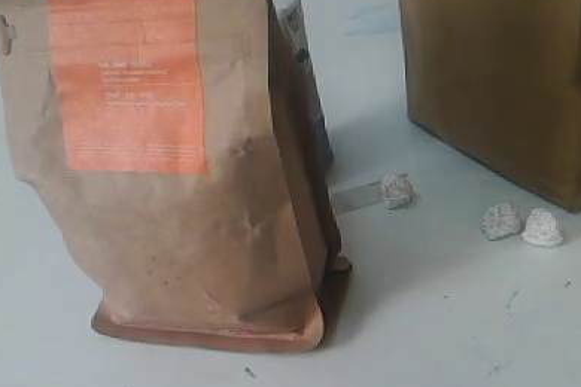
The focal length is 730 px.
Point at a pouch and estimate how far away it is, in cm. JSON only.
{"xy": [176, 151], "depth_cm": 27.2}
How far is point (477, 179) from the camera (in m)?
0.41
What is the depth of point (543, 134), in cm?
35.6
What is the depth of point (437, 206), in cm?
39.3
